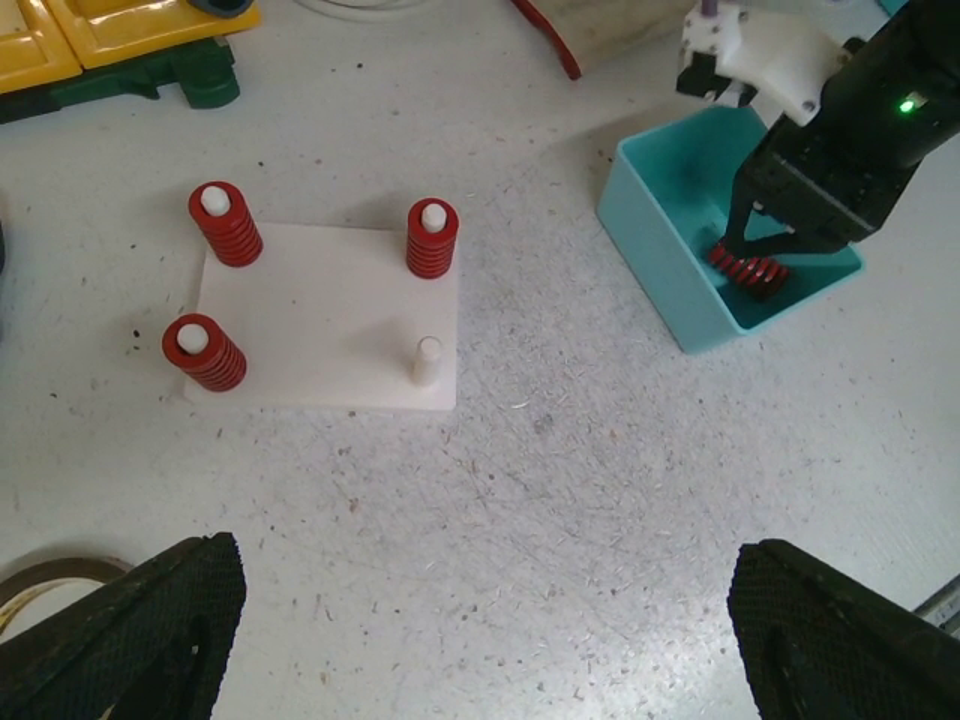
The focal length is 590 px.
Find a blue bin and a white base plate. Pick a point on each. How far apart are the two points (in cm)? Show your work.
Blue bin: pixel (687, 150), depth: about 41.8 cm
White base plate: pixel (327, 315), depth: about 36.5 cm
Offset in the image plane: about 27.3 cm
Depth offset = 41.8 - 36.5 = 5.3 cm
Distance = sqrt(offset in the image plane^2 + depth offset^2) = sqrt(27.3^2 + 5.3^2) = 27.8 cm
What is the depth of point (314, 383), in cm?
35.5
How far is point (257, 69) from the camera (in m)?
0.424
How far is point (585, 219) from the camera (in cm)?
42.9
